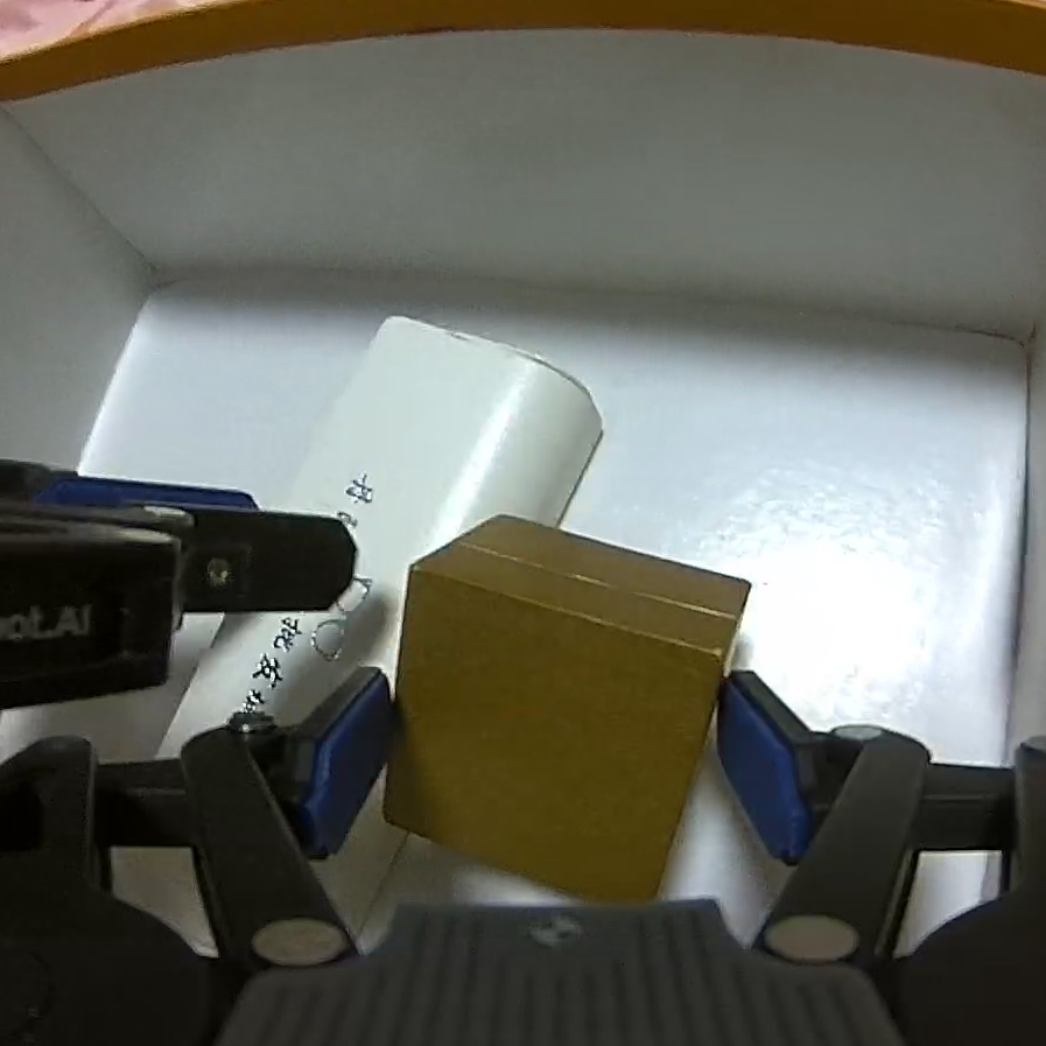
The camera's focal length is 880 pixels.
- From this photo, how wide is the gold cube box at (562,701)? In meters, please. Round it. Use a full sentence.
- The estimated width of the gold cube box at (562,701) is 0.05 m.
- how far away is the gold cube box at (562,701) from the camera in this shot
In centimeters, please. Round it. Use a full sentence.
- Seen from the camera, the gold cube box at (562,701) lies at a depth of 13 cm.
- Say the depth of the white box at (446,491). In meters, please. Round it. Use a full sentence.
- In this image, the depth of the white box at (446,491) is roughly 0.20 m.
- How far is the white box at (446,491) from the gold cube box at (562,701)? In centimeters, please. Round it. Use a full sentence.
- The Euclidean distance from the white box at (446,491) to the gold cube box at (562,701) measures 8 cm.
